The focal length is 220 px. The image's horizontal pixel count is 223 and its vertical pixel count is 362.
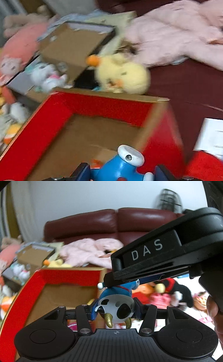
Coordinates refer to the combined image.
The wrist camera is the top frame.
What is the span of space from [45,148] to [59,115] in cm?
7.8

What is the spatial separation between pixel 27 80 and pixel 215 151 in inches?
32.84

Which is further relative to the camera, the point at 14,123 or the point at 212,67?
the point at 14,123

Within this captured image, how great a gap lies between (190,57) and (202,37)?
0.09 m

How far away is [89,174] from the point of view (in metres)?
0.13

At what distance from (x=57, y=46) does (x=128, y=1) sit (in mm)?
498

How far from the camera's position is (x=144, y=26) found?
34.42 inches

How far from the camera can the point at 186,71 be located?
2.389 ft

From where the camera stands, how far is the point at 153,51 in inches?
31.27

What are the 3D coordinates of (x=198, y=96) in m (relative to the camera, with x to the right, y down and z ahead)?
(0.254, 0.015, 0.617)

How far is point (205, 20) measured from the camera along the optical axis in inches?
32.26

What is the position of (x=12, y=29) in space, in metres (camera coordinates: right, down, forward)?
(-0.623, -0.397, 1.272)

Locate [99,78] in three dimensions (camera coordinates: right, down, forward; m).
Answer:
(-0.043, -0.044, 0.792)

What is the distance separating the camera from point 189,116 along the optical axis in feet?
1.88

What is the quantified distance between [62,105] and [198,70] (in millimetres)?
470

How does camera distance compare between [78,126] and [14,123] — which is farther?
[14,123]

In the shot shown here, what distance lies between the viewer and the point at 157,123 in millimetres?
296

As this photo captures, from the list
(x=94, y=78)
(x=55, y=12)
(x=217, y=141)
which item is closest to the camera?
(x=217, y=141)

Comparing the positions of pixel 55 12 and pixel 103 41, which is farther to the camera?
pixel 55 12

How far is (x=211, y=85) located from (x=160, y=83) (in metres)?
0.17

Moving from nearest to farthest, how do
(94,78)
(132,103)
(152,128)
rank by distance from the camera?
(152,128) < (132,103) < (94,78)

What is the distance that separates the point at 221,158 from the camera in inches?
15.84

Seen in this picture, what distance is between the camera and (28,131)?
0.43 metres
